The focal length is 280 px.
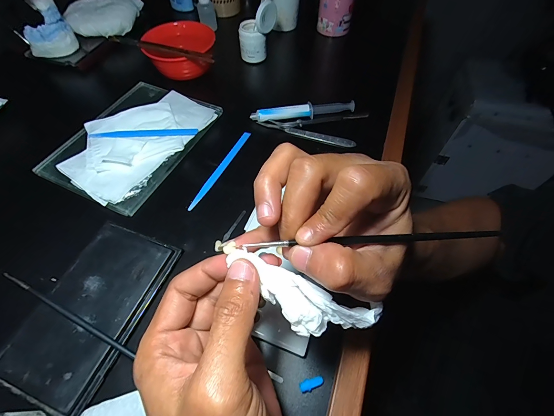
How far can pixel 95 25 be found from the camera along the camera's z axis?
47.9 centimetres

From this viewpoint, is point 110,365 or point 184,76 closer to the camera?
point 110,365

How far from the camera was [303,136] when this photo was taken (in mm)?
387

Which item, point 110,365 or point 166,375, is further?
point 110,365

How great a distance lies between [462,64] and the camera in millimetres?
973

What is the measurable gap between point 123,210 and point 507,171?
4.045ft

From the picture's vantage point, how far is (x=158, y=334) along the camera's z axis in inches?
6.23

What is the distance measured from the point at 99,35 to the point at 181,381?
22.84 inches

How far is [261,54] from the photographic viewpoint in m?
0.47

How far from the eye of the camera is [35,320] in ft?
0.80

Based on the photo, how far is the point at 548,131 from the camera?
0.86m

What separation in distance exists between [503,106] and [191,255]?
3.352 feet

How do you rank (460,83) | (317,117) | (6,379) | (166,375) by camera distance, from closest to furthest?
1. (166,375)
2. (6,379)
3. (317,117)
4. (460,83)

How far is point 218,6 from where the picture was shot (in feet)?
1.82

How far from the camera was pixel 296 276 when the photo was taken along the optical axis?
0.544 feet

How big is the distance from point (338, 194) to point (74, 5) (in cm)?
63.6

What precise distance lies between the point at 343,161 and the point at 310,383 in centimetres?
17.8

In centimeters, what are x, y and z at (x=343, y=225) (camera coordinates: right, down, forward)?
(3.4, 0.9, 14.7)

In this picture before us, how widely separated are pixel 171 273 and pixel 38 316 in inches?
4.42

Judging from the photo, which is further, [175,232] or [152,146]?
[152,146]

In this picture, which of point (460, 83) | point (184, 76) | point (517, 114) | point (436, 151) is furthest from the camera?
point (436, 151)

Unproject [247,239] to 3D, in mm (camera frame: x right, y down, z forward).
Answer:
(-18, 19, 173)

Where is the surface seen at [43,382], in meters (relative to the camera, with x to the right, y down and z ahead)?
(-0.181, 0.136, 0.220)
